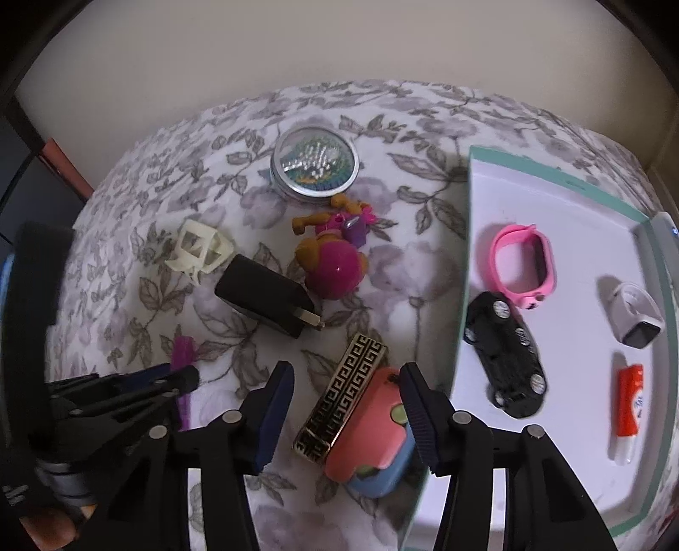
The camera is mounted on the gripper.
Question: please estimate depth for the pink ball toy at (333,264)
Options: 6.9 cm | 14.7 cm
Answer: 14.7 cm

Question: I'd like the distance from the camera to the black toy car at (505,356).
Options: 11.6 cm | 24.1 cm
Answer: 11.6 cm

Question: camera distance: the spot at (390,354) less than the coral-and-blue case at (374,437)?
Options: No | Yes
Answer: No

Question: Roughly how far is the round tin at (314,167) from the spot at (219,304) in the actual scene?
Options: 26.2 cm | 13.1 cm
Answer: 13.1 cm

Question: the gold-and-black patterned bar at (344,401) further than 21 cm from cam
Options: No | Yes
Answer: No

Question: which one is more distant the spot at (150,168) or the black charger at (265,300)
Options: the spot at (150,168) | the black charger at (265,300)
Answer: the spot at (150,168)

